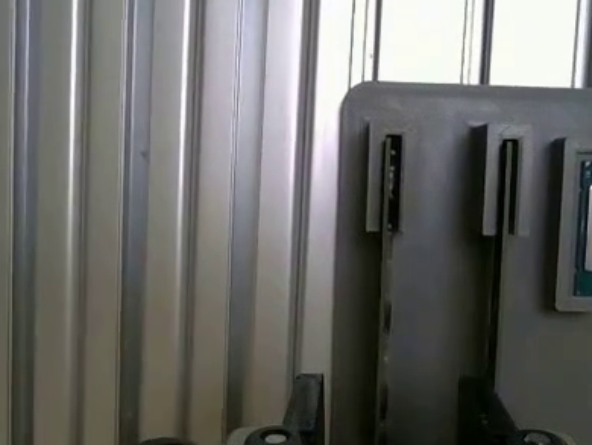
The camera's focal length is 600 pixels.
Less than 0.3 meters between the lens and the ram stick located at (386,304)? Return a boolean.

True

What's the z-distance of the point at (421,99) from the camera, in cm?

Roughly 20.2 centimeters.

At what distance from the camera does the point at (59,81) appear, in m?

Roughly 0.219 meters.

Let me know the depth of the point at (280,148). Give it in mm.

Roughly 214 millimeters.

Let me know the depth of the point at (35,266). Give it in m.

Roughly 0.224 meters.

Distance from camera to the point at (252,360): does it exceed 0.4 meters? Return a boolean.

False

